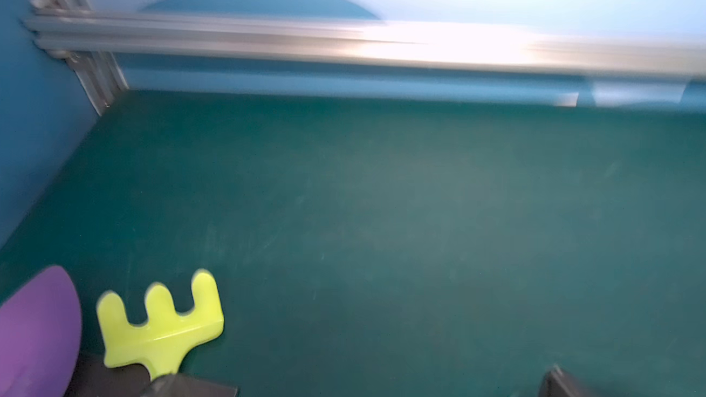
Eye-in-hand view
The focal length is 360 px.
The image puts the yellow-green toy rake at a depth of 23.0 cm.
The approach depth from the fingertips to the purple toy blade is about 9.2 cm.
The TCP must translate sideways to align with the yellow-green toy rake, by 13.2 cm left.
